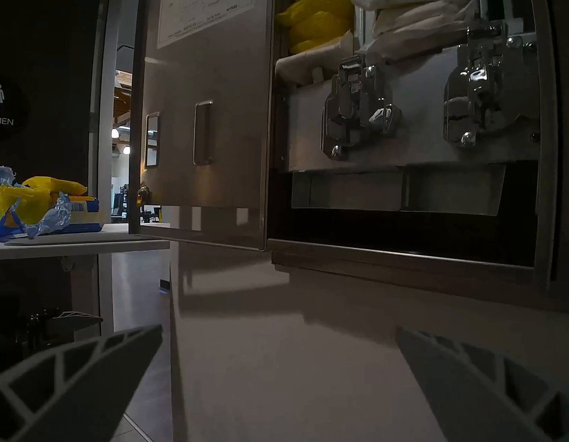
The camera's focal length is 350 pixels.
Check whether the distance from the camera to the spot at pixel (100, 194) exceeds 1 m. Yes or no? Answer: yes
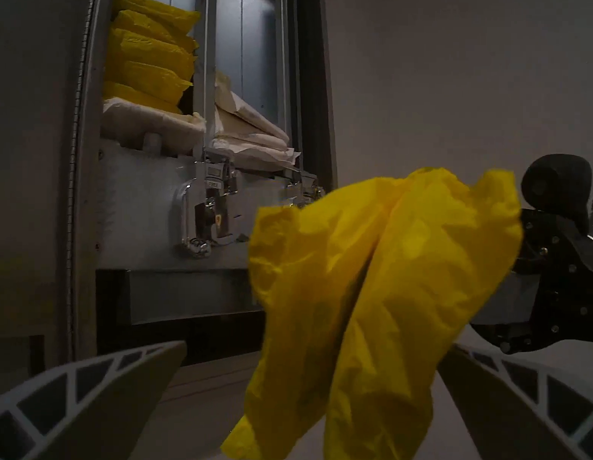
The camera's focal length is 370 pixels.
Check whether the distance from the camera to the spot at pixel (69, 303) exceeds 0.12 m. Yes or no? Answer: yes
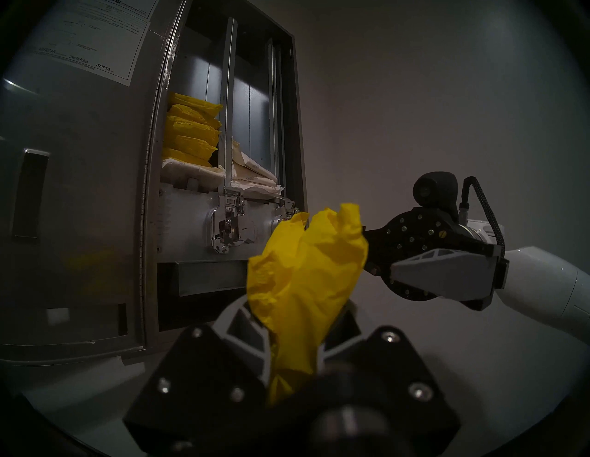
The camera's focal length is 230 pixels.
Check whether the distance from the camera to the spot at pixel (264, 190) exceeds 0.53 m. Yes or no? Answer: no
